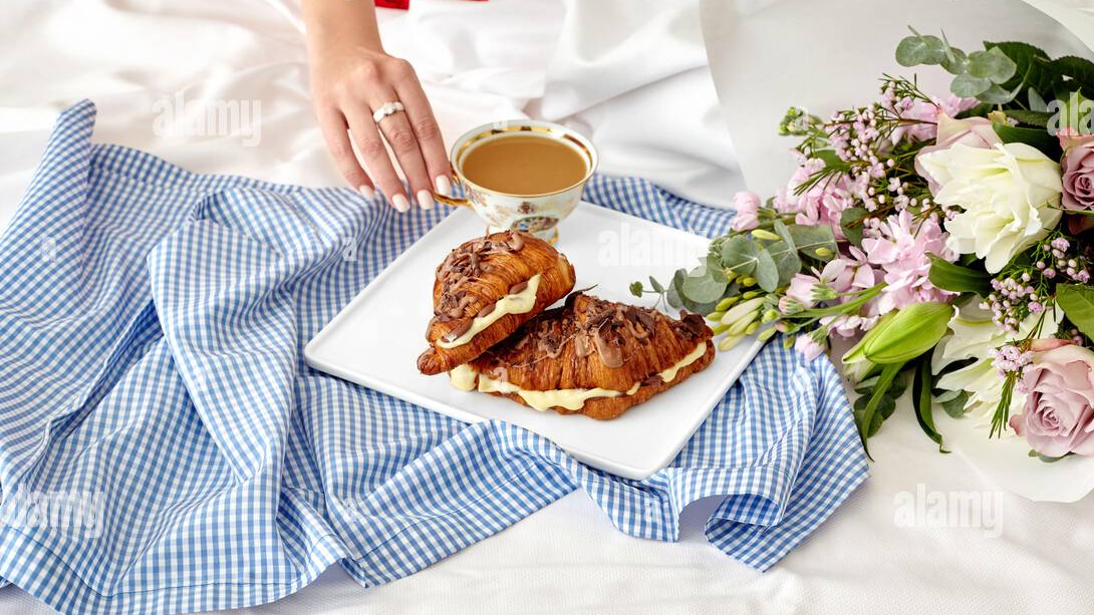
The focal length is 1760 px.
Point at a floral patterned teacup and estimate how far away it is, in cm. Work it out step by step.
Position in the image: (516, 204)
Edge pixels: (435, 195), (592, 176)
Size in the image = sqrt((592 - 435)^2 + (195 - 176)^2) = 158 px
Physical size ≈ 10.2 cm
Depth = focal length * physical size / size in the image = 1760 * 10.2 / 158 = 113.6 cm
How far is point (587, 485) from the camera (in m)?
0.97
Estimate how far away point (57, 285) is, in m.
1.06
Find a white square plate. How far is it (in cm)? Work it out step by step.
Position in the image: (598, 265)
Edge pixels: (327, 324), (751, 359)
Size in the image = sqrt((751 - 327)^2 + (359 - 324)^2) = 425 px
Physical size ≈ 25.7 cm
Depth = focal length * physical size / size in the image = 1760 * 25.7 / 425 = 106.4 cm
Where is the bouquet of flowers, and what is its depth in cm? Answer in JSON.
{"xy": [969, 248], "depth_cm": 98.7}
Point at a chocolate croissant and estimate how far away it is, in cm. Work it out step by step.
Position in the image: (592, 359)
Edge pixels: (449, 375), (713, 343)
Size in the image = sqrt((713 - 449)^2 + (375 - 343)^2) = 266 px
Physical size ≈ 15.2 cm
Depth = focal length * physical size / size in the image = 1760 * 15.2 / 266 = 100.6 cm
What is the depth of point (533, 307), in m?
1.03
